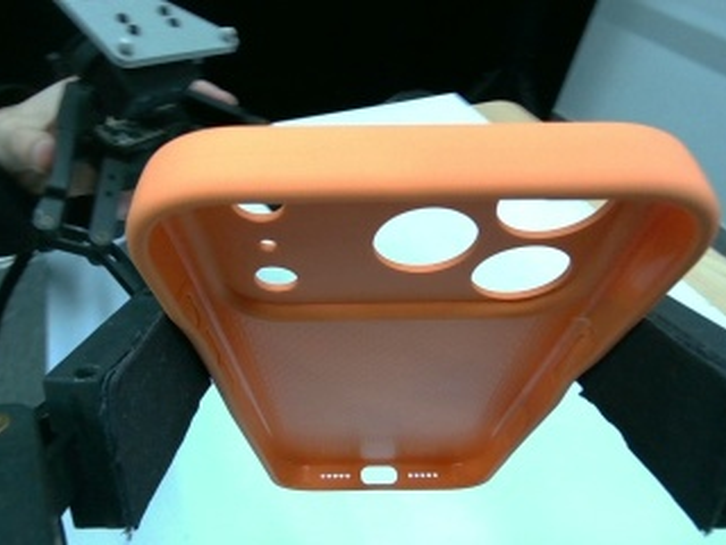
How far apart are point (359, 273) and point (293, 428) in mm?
82

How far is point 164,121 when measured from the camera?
258 millimetres

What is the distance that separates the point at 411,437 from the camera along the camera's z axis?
0.151m

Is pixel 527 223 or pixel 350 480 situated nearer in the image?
pixel 350 480

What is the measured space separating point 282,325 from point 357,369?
0.021 m

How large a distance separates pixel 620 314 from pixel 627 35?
66.38 inches

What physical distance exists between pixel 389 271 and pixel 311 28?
3.949 ft

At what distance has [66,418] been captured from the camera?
0.206ft

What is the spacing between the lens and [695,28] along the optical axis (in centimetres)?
127.4

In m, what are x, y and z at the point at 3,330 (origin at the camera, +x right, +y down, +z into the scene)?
(-0.815, 0.131, 1.089)

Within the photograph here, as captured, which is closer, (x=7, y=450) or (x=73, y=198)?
(x=7, y=450)

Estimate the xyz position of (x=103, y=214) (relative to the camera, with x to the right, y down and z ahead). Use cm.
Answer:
(-12.1, -2.7, 22.6)

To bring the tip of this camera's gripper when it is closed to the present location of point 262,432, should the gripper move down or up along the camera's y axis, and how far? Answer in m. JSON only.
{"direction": "down", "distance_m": 0.039}

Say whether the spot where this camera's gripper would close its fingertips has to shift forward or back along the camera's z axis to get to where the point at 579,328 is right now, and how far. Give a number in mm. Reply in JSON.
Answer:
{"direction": "back", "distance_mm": 26}

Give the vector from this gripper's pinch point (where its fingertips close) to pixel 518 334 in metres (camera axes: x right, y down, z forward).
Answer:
(0.022, 0.005, -0.022)

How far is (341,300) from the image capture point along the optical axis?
0.273 feet

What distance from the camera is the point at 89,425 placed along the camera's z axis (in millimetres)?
63

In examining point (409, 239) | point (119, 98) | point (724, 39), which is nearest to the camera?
point (119, 98)

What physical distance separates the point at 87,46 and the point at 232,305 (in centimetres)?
20.1

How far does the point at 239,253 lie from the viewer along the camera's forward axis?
0.072 m

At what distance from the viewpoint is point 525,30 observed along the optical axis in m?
1.386

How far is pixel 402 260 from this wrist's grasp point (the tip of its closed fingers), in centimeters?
32.1

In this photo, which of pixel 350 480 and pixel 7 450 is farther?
pixel 350 480

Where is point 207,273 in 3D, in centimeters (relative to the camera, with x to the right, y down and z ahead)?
(-2.4, 0.0, 7.5)

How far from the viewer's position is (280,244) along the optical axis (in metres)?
0.071

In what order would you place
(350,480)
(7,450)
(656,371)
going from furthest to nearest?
(350,480), (656,371), (7,450)

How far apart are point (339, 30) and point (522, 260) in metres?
0.941
